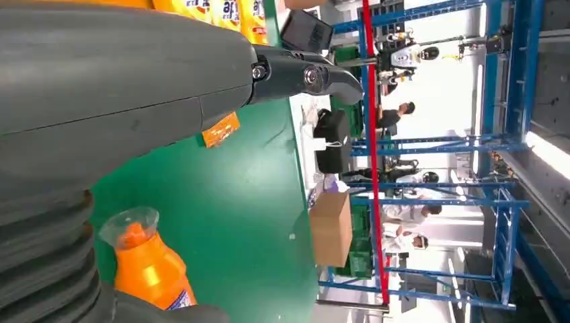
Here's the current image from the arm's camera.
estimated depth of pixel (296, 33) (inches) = 32.3
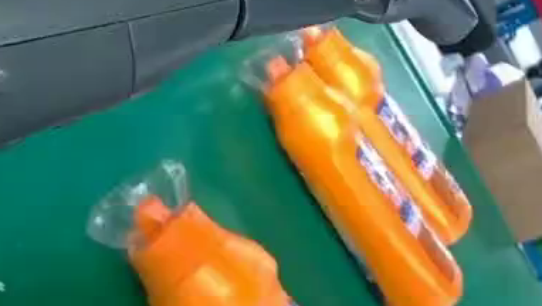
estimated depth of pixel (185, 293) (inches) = 12.5
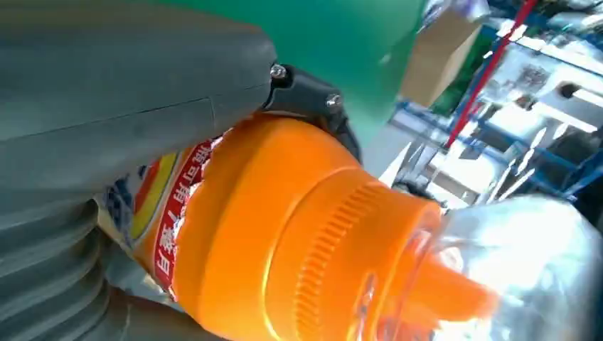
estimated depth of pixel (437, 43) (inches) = 30.9
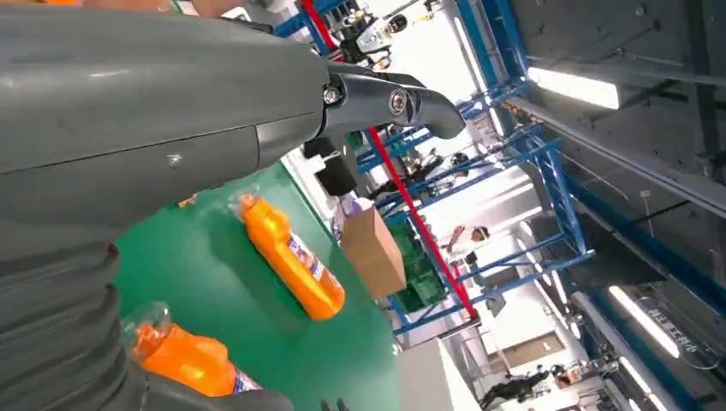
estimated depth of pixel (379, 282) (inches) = 41.1
